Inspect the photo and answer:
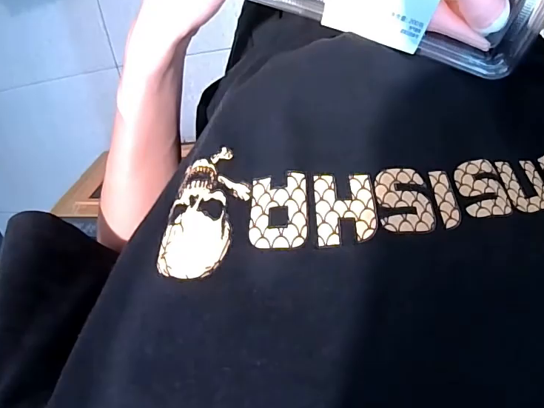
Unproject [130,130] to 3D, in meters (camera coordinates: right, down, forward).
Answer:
(-0.091, -0.046, 0.280)

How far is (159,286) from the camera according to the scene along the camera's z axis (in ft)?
0.67

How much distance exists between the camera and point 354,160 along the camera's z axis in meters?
0.23

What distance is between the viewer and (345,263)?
0.657 ft

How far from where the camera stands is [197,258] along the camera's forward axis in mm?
202

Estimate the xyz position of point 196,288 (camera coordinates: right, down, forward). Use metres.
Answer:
(-0.033, 0.038, 0.198)

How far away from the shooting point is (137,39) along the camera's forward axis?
243 mm

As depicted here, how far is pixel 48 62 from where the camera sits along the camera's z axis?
1.41 meters

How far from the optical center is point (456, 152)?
9.18 inches

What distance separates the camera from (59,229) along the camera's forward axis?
0.29m

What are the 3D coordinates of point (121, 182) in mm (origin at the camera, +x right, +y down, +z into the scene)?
(-109, -13, 317)

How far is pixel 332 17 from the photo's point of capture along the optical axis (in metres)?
0.26

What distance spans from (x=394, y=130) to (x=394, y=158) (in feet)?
0.06
